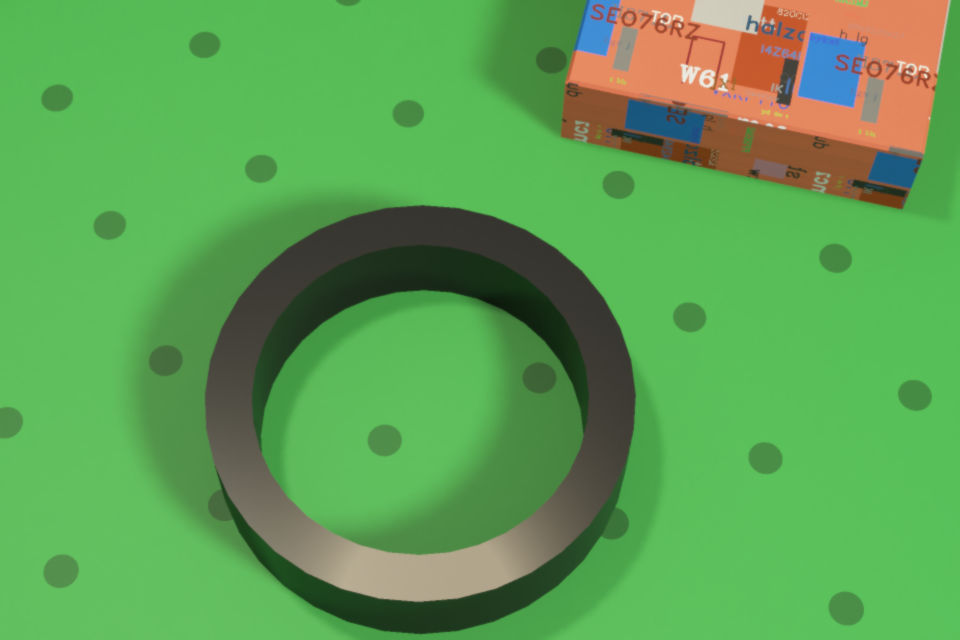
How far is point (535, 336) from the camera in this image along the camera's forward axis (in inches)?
19.60

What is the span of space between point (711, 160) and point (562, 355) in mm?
66

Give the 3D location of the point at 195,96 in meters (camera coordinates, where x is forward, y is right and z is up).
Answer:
(0.526, -0.073, 0.057)

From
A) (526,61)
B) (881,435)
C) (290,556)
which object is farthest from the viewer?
(526,61)

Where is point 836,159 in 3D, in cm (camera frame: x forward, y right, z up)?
(49.9, 8.6, 3.9)

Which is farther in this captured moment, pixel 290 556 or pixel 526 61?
pixel 526 61

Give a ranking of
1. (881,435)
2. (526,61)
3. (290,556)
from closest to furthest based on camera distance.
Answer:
1. (290,556)
2. (881,435)
3. (526,61)

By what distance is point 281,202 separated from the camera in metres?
0.51

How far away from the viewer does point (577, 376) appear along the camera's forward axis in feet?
1.58

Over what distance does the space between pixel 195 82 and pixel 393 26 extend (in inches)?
2.10

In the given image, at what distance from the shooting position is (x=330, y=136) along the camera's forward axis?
521mm

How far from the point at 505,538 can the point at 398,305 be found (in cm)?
7.6

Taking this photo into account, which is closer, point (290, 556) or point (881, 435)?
point (290, 556)

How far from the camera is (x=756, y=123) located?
493mm

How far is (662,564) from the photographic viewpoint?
0.47 meters

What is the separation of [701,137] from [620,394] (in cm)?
7.7

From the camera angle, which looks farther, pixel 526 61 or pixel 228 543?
pixel 526 61

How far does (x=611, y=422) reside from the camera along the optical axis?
462 millimetres

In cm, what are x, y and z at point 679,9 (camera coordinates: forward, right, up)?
(50.6, 4.9, 7.6)

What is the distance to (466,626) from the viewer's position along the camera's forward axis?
0.47 meters

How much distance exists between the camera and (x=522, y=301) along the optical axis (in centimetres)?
48.9

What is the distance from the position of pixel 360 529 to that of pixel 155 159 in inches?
4.40

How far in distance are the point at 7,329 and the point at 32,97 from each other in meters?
0.07
